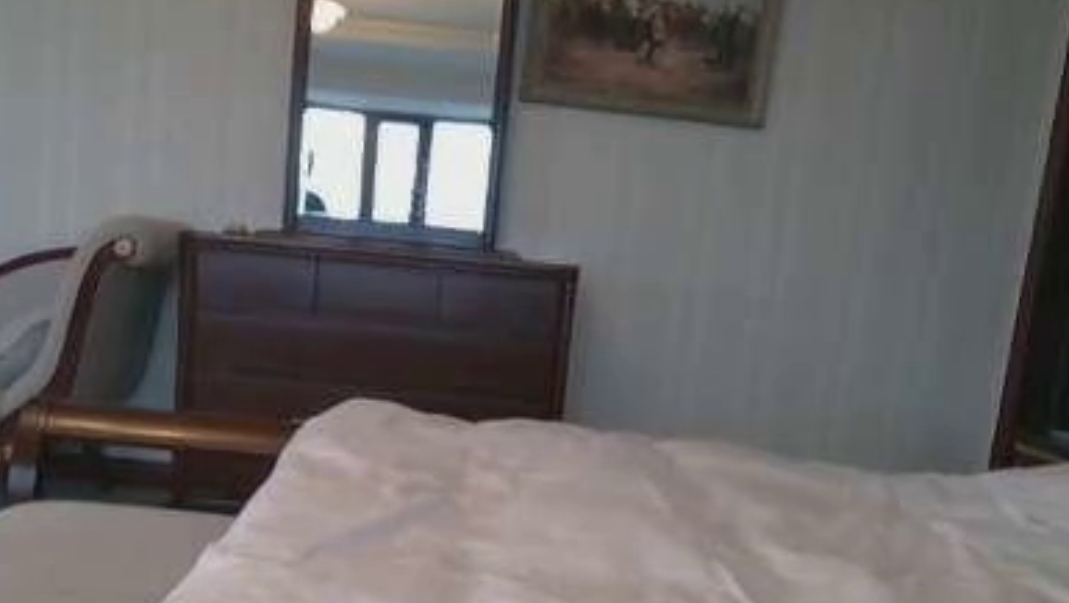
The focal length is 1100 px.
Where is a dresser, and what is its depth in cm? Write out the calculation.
Position in the image: (298, 326)
Edge pixels: (181, 322), (567, 336)
Size in pixels = sqrt((567 - 181)^2 + (336 - 322)^2) = 386 px
Real size: about 113.1 cm
Depth = focal length * real size / size in pixels = 1100 * 113.1 / 386 = 322.3 cm
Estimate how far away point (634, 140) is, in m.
3.598
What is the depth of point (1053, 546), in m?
1.335
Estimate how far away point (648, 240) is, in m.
3.660
